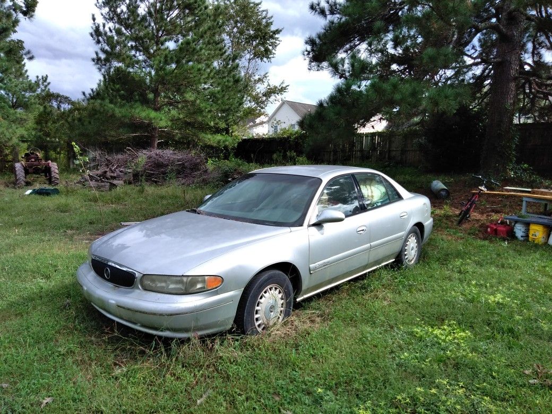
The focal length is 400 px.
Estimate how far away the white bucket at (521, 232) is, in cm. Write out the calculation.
Endpoints: (520, 222), (520, 240)
Physical span: about 30.5 cm
Apparent span = 240 - 222 = 18 px
Distance from the camera = focal length * physical span / apparent span = 400 * 30.5 / 18 = 677.8 cm
